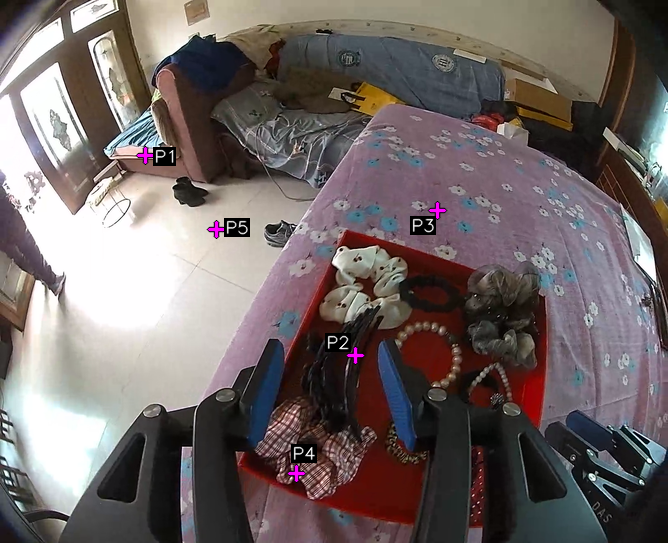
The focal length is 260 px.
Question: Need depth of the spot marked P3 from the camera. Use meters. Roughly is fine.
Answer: About 0.31 m.

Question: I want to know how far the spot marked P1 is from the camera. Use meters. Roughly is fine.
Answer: About 1.40 m.

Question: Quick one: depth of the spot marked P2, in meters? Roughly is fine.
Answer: About 0.18 m.

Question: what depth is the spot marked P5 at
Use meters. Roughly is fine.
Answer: About 1.35 m.

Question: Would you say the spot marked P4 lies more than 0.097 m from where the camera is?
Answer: Yes.

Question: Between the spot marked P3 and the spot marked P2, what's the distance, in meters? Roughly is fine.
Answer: About 0.24 m.

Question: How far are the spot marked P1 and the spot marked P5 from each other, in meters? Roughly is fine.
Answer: About 1.01 m.

